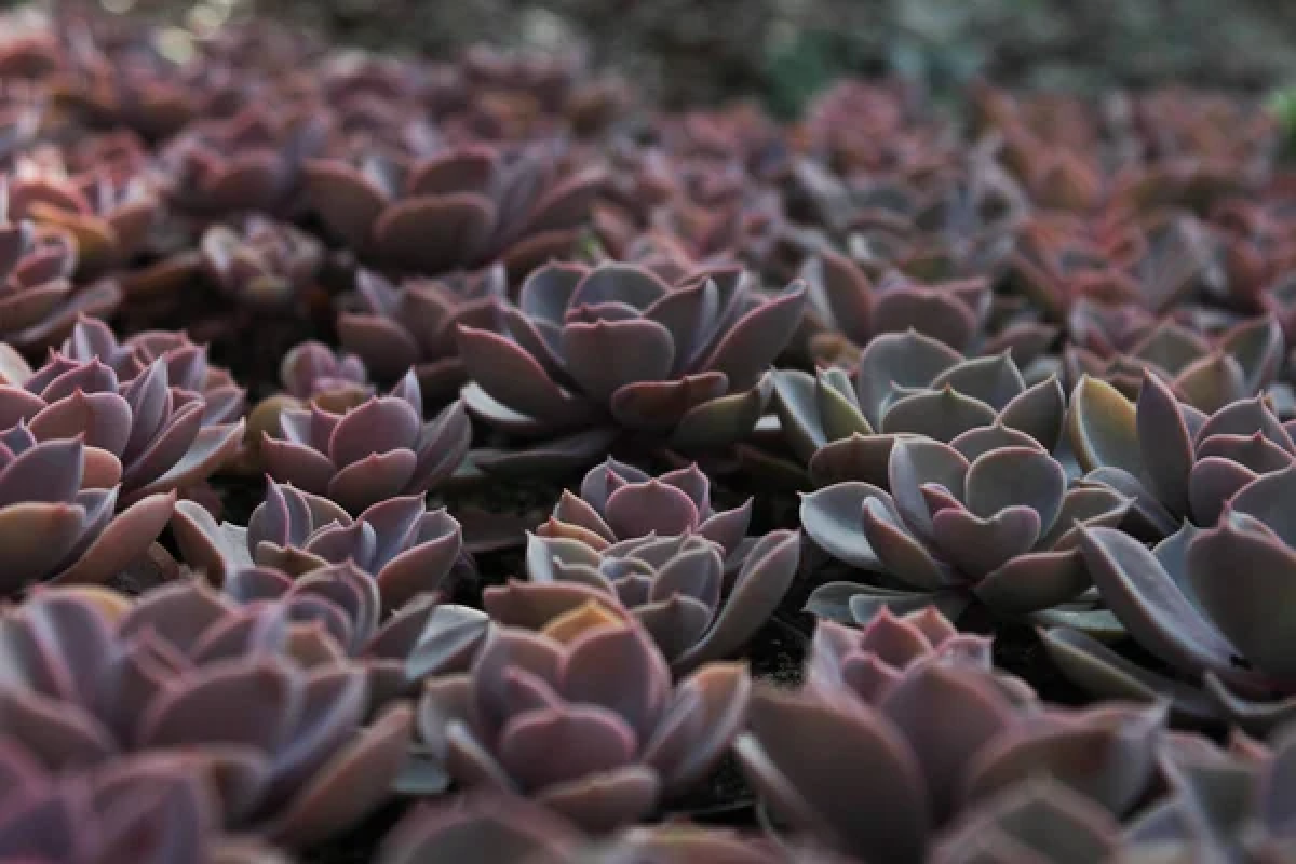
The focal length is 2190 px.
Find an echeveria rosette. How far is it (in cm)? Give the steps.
Position in the image: (625, 363)
Endpoints: (465, 389), (789, 338)
Span in pixels = √((789 − 465)² + (389 − 338)²) = 328 px
Real span ≈ 12.0 cm
Distance = focal length × real span ÷ span in pixels = 2190 × 12.0 ÷ 328 = 80.1 cm
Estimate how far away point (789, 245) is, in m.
1.05
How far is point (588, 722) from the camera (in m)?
0.60
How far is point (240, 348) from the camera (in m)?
1.01
